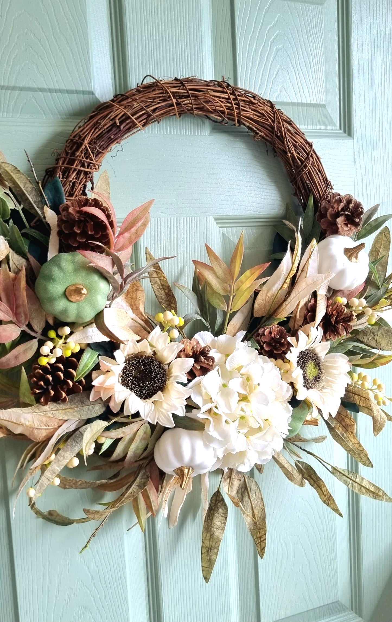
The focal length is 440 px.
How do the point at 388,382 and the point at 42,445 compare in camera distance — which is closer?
the point at 42,445

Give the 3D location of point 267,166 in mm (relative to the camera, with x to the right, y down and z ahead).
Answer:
(122, -245, 737)

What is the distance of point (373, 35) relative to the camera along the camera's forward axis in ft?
2.62

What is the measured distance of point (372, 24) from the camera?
2.61 ft

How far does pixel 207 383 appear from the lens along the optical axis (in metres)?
0.56

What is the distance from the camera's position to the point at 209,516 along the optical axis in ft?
2.26

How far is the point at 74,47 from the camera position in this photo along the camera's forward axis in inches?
24.1

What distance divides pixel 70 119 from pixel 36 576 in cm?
67

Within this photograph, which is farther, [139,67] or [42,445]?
[139,67]

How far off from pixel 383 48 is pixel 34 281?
0.76 meters

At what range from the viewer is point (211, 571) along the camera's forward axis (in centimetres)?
65

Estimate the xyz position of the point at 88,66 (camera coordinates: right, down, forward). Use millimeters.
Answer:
(-154, -348, 619)

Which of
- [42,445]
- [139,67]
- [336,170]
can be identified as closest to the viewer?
[42,445]

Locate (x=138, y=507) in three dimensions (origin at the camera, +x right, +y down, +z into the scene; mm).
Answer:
(-84, 284, 629)

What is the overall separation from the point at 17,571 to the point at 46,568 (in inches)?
1.6

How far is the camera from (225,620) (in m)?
0.77

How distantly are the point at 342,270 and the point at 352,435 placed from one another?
273 millimetres

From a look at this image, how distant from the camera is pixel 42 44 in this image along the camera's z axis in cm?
60

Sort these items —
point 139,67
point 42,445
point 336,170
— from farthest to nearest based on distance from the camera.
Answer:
point 336,170 → point 139,67 → point 42,445

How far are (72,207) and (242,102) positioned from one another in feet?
1.05

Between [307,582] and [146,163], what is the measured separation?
821 mm

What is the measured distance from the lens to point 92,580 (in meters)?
0.68
